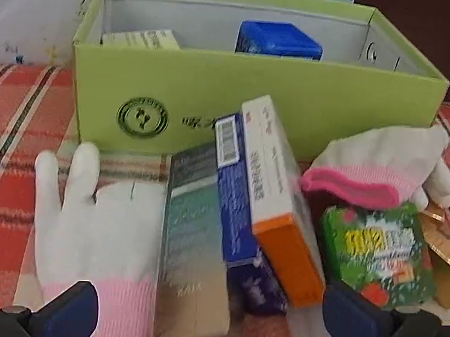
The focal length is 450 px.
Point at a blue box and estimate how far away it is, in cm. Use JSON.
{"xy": [279, 38], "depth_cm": 33.5}
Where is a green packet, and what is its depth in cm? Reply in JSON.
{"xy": [376, 252], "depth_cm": 24.0}
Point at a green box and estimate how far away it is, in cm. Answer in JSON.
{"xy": [216, 80], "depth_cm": 28.9}
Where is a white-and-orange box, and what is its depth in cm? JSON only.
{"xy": [279, 198], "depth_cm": 20.0}
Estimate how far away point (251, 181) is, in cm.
21.7
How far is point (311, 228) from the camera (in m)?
0.232
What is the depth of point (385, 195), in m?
0.234
